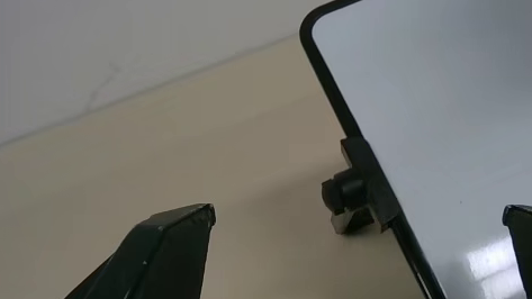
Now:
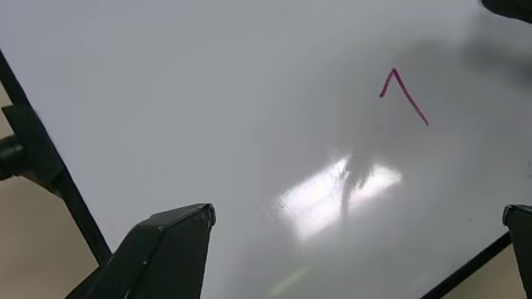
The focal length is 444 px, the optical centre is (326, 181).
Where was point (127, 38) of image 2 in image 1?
[455, 70]
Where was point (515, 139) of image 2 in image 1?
out of view
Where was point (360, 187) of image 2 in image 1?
out of view
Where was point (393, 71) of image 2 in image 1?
out of view
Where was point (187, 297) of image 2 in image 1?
on the gripper
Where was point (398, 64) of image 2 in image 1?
out of view
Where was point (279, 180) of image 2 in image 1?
out of view
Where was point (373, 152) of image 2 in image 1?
out of view
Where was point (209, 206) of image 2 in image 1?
on the gripper
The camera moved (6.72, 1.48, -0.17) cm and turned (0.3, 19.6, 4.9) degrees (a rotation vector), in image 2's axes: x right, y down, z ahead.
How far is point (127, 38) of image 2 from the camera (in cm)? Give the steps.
Match in image 1: (455, 70)
Lens distortion: small
Corrected for the turn = (455, 70) rotated by (-0.3, -19.6, -4.9) degrees = (290, 72)
Parallax in x = 290 - 127 = 163 px
Pixels from centre = 290 - 326 = -36 px
Depth = (focal length * move right - pixels from centre * move ahead) / parallax = (444 * 6.72 - (-36) * (-0.17)) / 163 = (2983.68 - 6.12) / 163 = 2977.56 / 163 = 18.3 cm
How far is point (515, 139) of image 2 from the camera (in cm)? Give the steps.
Match in image 1: out of view, so can't triangulate
Depth by eye ≈ 20.0 cm
